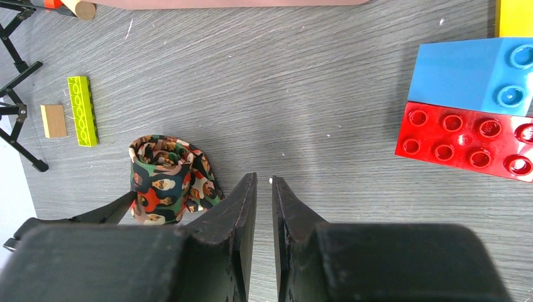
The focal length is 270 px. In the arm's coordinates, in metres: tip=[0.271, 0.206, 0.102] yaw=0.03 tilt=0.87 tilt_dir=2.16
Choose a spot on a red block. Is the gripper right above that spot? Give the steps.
Red block: pixel (474, 141)
Where the gripper would land: (321, 156)
Gap right in the image ≈ 0.097 m
Gap up in the image ≈ 0.025 m
Image right, in the arm's axes = (cos(yaw), sin(yaw)) = (cos(0.03), sin(0.03)) = (1.000, 0.030)
Image up, in the arm's axes = (-sin(yaw), cos(yaw)) = (-0.030, 1.000)
Move = gap right * image right + gap up * image up = 0.097 * (1.000, 0.030) + 0.025 * (-0.030, 1.000) = (0.096, 0.028) m
New position = tip + move = (0.271, 0.206) + (0.096, 0.028) = (0.367, 0.234) m
Distance to move = sqrt(0.096^2 + 0.028^2) = 0.100 m
Lined up (within 0.02 m)? 0.100 >= 0.02, so no
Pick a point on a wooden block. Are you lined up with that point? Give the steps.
Wooden block: pixel (52, 112)
Where the gripper would land: (321, 156)
Gap right in the image ≈ -0.418 m
Gap up in the image ≈ 0.028 m
Image right, in the arm's axes = (cos(yaw), sin(yaw)) = (cos(0.03), sin(0.03)) = (1.000, 0.030)
Image up, in the arm's axes = (-sin(yaw), cos(yaw)) = (-0.030, 1.000)
Move = gap right * image right + gap up * image up = -0.418 * (1.000, 0.030) + 0.028 * (-0.030, 1.000) = (-0.419, 0.015) m
New position = tip + move = (0.271, 0.206) + (-0.419, 0.015) = (-0.148, 0.221) m
Distance to move = sqrt((-0.419)^2 + 0.015^2) = 0.419 m
Lined up (within 0.02 m)? 0.419 >= 0.02, so no
